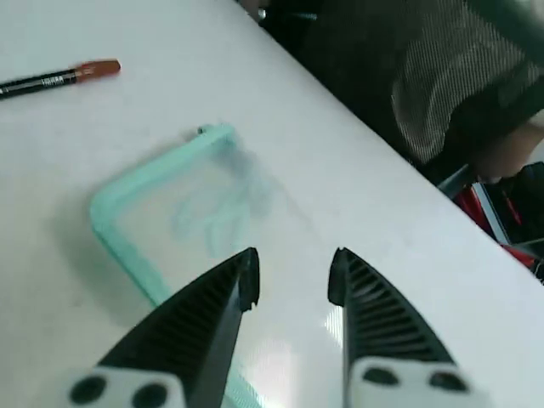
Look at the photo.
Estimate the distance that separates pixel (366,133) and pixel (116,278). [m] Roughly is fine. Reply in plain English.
Measured point to point, pixel (366,133) and pixel (116,278) are 0.32 m apart.
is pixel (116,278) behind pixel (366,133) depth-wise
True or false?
false
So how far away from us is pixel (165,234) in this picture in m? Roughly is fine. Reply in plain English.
From the lens, pixel (165,234) is about 0.25 m away.
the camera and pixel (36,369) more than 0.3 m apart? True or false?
false
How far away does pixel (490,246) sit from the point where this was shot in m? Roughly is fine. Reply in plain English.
From the lens, pixel (490,246) is about 0.44 m away.
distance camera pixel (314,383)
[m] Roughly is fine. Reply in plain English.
Pixel (314,383) appears at a camera distance of 0.24 m.
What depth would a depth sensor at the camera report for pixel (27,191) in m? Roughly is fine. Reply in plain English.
The camera is separated from pixel (27,191) by 0.22 m.
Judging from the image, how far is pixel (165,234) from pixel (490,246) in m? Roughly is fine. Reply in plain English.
The distance from pixel (165,234) to pixel (490,246) is 0.37 m.
